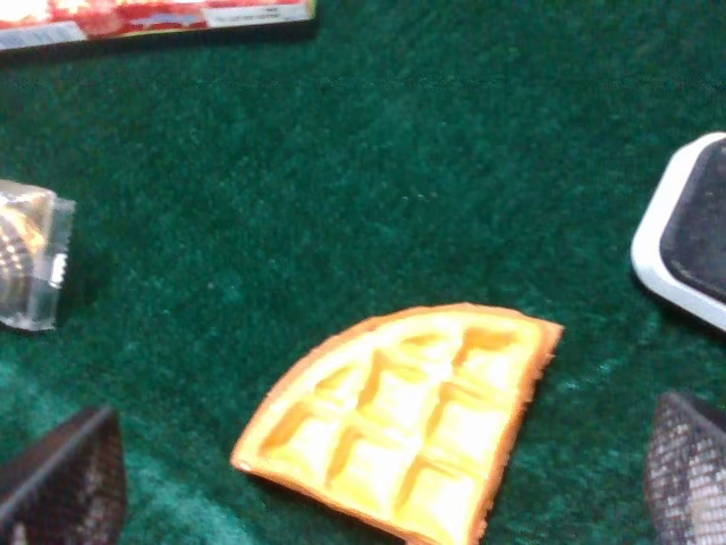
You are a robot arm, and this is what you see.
How far is the spot at <582, 58> located from the spot at <626, 502>?
(1) 9.7 cm
(2) 16.5 cm
Answer: 2
distance camera the spot at <610, 411>
(1) 44.9 cm
(2) 24.8 cm
(3) 81.2 cm
Answer: 2
What's the distance from my viewpoint to the spot at <394, 451>?
(1) 46.4 cm
(2) 21.8 cm
Answer: 2
Estimate depth: the spot at <709, 192>.
(1) 39.9 cm
(2) 23.1 cm
Answer: 2
Let me know the depth of the spot at <582, 58>.
(1) 13.0 cm
(2) 27.0 cm
Answer: 2
What depth would a depth sensor at the camera report for the spot at <345, 446>?
(1) 21.8 cm
(2) 80.4 cm
(3) 41.9 cm
(4) 154.2 cm
Answer: 1
From where this photo was taken, how far away is the spot at <626, 502>?
(1) 44.9 cm
(2) 24.3 cm
Answer: 2
Work out how far the spot at <568, 367> is from the camera's viewpoint.
(1) 25.1 cm
(2) 37.1 cm
(3) 17.0 cm
Answer: 1
